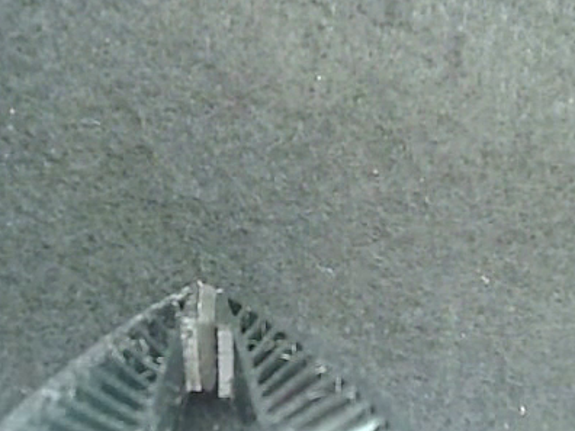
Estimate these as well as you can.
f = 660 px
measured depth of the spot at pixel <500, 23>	13 centimetres
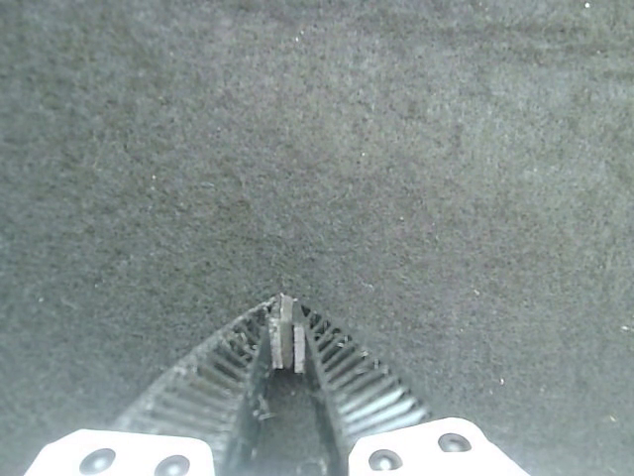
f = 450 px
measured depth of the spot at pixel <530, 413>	13 centimetres
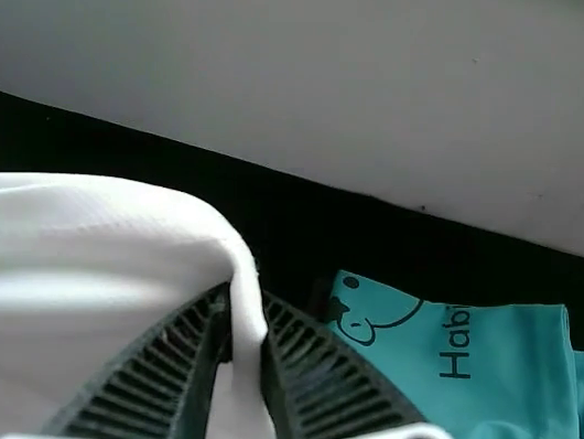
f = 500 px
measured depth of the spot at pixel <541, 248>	45 centimetres
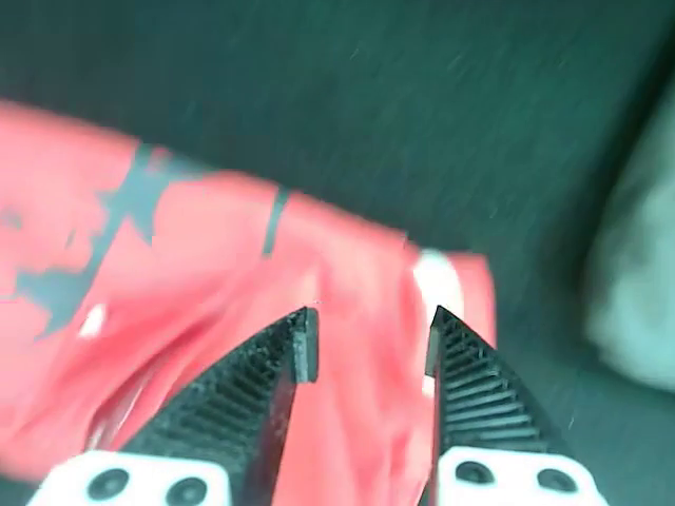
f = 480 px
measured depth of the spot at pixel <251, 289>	18 centimetres
